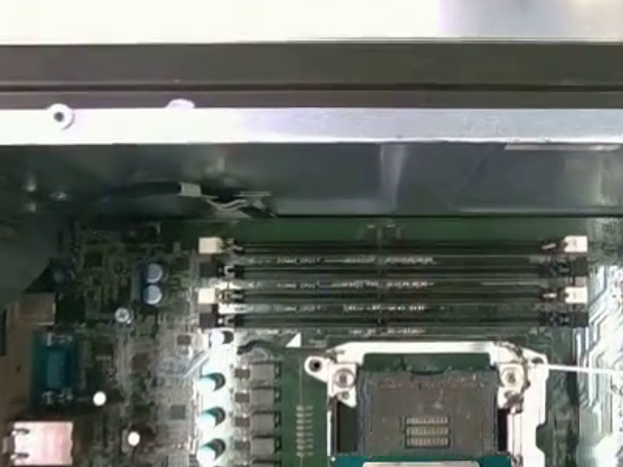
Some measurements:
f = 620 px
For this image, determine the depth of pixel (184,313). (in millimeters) 271 mm.
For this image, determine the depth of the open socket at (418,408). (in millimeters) 252 mm.
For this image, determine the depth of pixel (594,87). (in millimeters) 114 mm.
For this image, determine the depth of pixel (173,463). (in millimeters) 264 mm.
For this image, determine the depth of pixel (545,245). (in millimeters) 252 mm.
